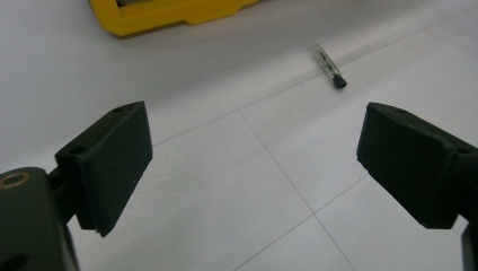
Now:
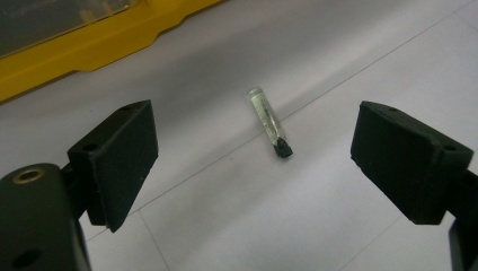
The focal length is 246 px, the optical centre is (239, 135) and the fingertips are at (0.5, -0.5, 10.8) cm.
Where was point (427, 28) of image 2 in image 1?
[428, 26]
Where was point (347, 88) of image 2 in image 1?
[377, 55]
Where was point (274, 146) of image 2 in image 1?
[332, 79]
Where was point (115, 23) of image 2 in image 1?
out of view
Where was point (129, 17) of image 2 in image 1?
out of view
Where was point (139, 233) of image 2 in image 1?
[241, 124]
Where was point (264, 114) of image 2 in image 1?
[322, 59]
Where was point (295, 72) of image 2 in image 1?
[341, 40]
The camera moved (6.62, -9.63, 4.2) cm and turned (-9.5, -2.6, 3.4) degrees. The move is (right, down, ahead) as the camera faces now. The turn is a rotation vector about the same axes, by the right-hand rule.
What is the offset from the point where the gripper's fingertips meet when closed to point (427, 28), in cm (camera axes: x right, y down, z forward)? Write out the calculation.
Match in image 1: (428, 26)
Lens distortion: small
Corrected for the turn = (428, 26) rotated by (9.5, 2.6, -3.4) degrees = (458, -46)
Parallax in y = -46 - 28 = -74 px
Pixels from centre = -46 - 135 = -181 px
Depth = (focal length * move down - pixels from centre * move ahead) / parallax = (246 * (-9.63) - (-181) * 4.2) / (-74) = (-2368.98 - (-760.2)) / (-74) = -1608.78 / (-74) = 21.7 cm
Right of the camera ≈ 16.8 cm
Down from the camera ≈ -9.6 cm
Offset = (right, down, depth) - fingertips = (16.8, -9.6, 21.7) - (0.5, -0.5, 10.8) = (16.3, -9.1, 10.9) cm
Between the fingers? no
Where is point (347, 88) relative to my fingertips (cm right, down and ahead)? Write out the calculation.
Match in image 1: (377, 55)
Lens distortion: small
Corrected for the turn = (377, 55) rotated by (9.5, 2.6, -3.4) degrees = (397, -6)
Parallax in y = -6 - 88 = -94 px
Pixels from centre = -6 - 135 = -141 px
Depth = (focal length * move down - pixels from centre * move ahead) / parallax = (246 * (-9.63) - (-141) * 4.2) / (-94) = (-2368.98 - (-592.2)) / (-94) = -1776.78 / (-94) = 18.9 cm
Right of the camera = (x - centre x) * depth / focal length = (347 - 239) * 18.9 / 246 = 8.3 cm
Down from the camera = (y - centre y) * depth / focal length = (88 - 135) * 18.9 / 246 = -3.6 cm
Offset = (right, down, depth) - fingertips = (8.3, -3.6, 18.9) - (0.5, -0.5, 10.8) = (7.8, -3.1, 8.1) cm
Between the fingers? no
